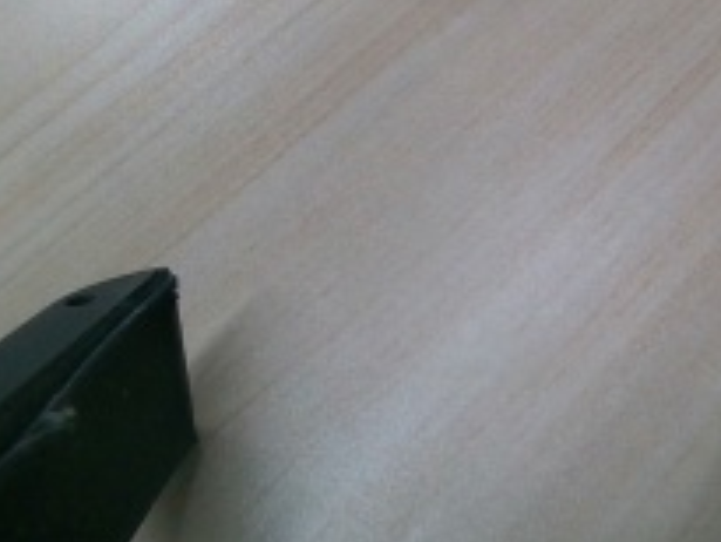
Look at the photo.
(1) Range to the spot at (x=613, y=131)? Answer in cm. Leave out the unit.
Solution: 11.2
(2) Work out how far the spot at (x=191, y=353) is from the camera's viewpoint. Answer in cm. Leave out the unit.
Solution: 10.6
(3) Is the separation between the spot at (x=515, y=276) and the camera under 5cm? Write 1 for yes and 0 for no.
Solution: 0
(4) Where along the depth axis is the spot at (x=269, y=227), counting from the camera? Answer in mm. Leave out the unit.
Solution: 113
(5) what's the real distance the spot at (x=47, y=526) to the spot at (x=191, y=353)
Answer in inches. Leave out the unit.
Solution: 1.6
